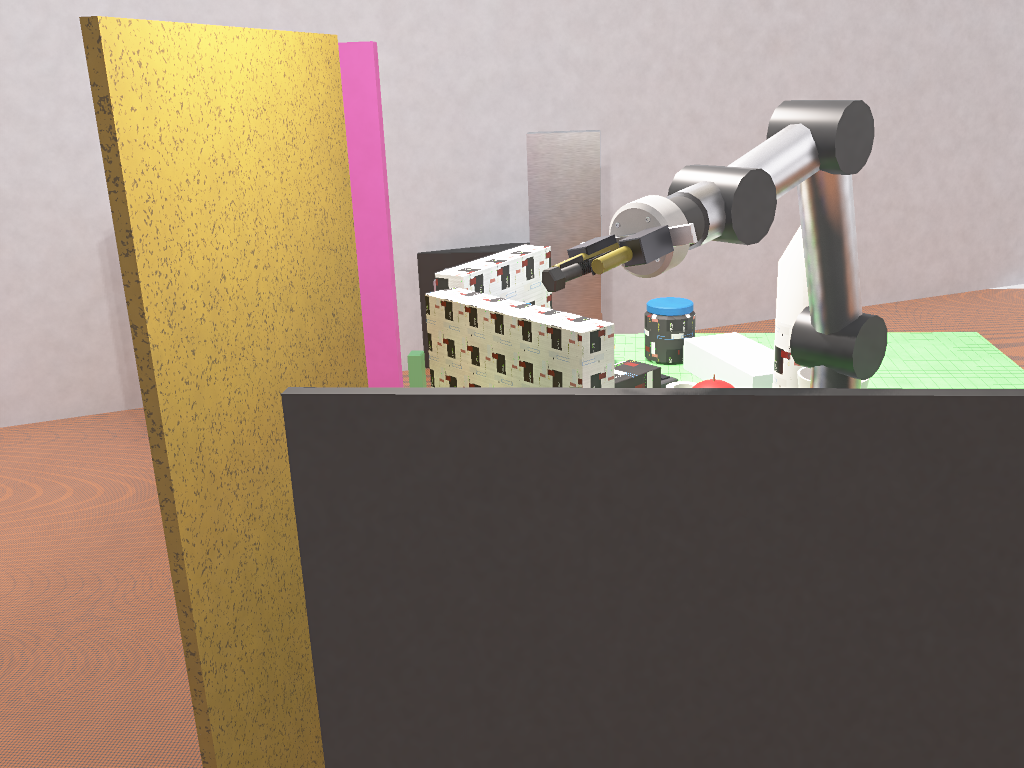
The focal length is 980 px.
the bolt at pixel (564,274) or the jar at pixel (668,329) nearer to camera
The bolt.

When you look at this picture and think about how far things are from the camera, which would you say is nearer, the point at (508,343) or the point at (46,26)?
The point at (508,343).

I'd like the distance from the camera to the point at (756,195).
Roughly 3.1 ft.

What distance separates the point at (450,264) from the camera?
Roughly 14.6 ft.

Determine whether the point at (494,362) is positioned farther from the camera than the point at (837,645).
Yes.

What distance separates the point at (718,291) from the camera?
Roughly 16.6 ft.

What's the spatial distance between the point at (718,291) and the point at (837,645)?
Roughly 14.0 ft.

